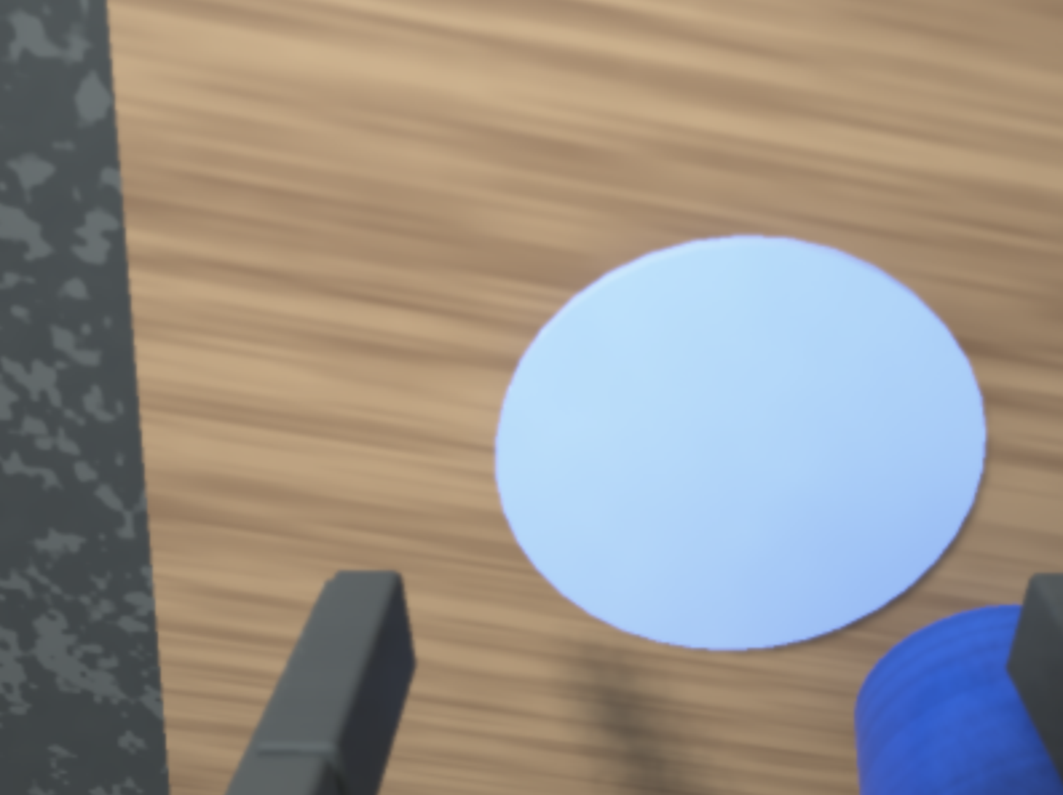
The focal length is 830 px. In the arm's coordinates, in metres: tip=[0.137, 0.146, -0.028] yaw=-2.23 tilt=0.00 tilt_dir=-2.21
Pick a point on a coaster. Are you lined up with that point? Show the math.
Coaster: at (740, 443)
Where the gripper would land: (689, 432)
Gap right in the picture ≈ 0.010 m
Gap up in the picture ≈ -0.003 m
Picture right, in the arm's axes = (cos(yaw), sin(yaw)) = (cos(-2.23), sin(-2.23)) = (-0.612, -0.790)
Picture up, in the arm's axes = (-sin(yaw), cos(yaw)) = (0.790, -0.612)
Move = gap right * picture right + gap up * picture up = 0.010 * (-0.612, -0.790) + (-0.003) * (0.790, -0.612) = (-0.008, -0.006) m
Target = tip + move = (0.137, 0.146) + (-0.008, -0.006) = (0.129, 0.140) m
Distance to move = sqrt((-0.008)^2 + (-0.006)^2) = 0.010 m
Lined up (within 0.02 m)? 0.010 < 0.02, so yes
